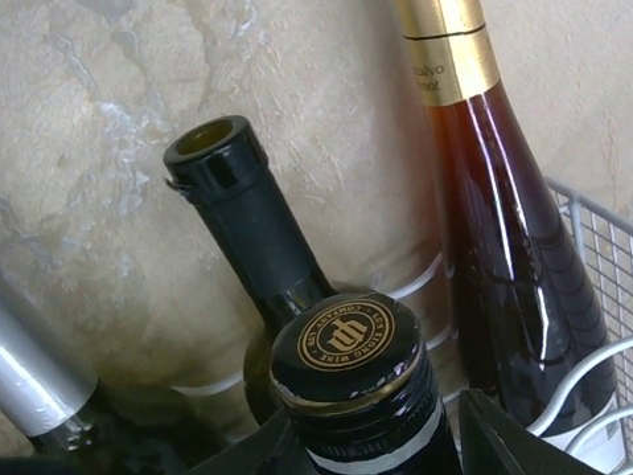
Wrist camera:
Operator: Along the viewing direction, how far away is point (562, 273)?
Robot: 22.8 cm
Operator: Tell me the distance between point (603, 238) and point (562, 273).
Robot: 9.3 cm
Operator: Give the depth of point (583, 420) relative to the camera.
Robot: 24.5 cm
Operator: What distance is point (234, 316) from the camera at?
Robot: 27.3 cm
Operator: Compute the depth of point (56, 289) in camera coordinates.
Robot: 24.7 cm
Operator: How far off is point (75, 311) from whoever took this picture?
Robot: 25.4 cm
Operator: Could you estimate how far point (603, 238) is from the camera?
Robot: 30.0 cm
Operator: Quick one: depth of point (492, 64)?
Robot: 19.6 cm
